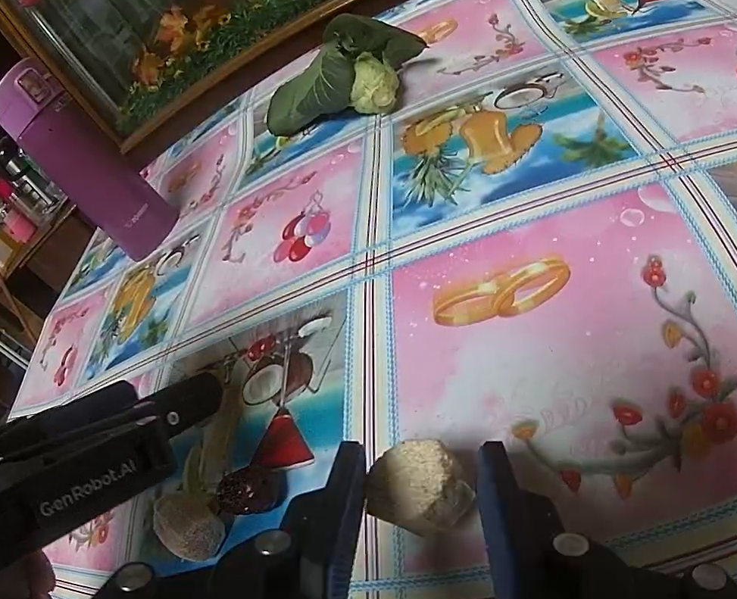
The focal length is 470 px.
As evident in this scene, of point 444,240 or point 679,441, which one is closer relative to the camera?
point 679,441

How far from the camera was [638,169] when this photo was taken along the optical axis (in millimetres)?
175

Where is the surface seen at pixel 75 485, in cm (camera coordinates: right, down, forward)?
(-8.5, 5.0, 10.6)

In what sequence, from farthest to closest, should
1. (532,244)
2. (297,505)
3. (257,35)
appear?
(257,35) → (532,244) → (297,505)

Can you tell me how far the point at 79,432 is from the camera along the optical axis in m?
0.131

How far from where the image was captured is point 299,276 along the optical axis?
0.247m

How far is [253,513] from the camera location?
6.51 inches

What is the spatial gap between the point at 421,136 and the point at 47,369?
0.423 metres

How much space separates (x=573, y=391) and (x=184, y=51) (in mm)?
1381

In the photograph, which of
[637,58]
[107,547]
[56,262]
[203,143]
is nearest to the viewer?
[107,547]

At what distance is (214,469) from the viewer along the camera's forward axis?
19.3 centimetres

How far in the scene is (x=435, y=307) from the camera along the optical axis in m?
0.184

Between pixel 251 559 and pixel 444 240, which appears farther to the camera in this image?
pixel 444 240

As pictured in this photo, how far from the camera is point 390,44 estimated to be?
316 millimetres

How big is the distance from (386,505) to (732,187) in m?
0.178

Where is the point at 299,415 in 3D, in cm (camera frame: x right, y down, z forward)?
(-2.9, 4.7, 18.6)

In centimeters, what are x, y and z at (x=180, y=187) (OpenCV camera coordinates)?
(-20.6, -12.4, 47.1)

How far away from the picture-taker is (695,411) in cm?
10.8

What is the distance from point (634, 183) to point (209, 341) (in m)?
0.232

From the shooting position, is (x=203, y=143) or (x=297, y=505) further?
(x=203, y=143)

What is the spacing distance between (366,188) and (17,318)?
2221 millimetres

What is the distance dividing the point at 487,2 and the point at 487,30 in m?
0.037

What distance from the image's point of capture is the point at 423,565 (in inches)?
4.84
